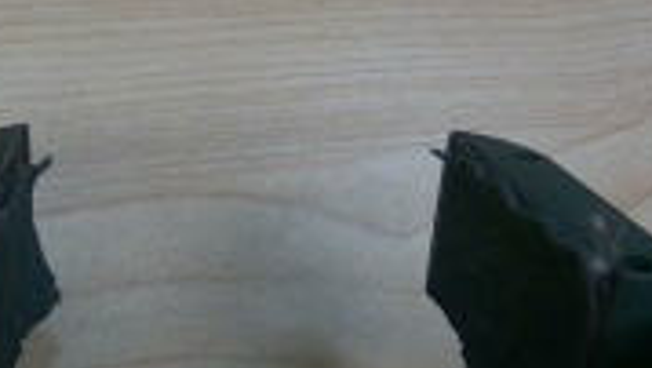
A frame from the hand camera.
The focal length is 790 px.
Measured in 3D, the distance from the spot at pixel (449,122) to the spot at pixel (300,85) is 1.1 inches.
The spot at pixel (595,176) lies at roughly 6.3 inches from the camera.
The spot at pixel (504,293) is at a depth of 3.6 inches.
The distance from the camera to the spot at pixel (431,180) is 5.8 inches.
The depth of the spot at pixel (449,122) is 6.1 inches.
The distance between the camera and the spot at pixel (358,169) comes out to 5.6 inches.
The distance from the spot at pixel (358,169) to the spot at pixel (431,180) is 0.5 inches.
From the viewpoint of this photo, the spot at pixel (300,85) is 5.8 inches away.
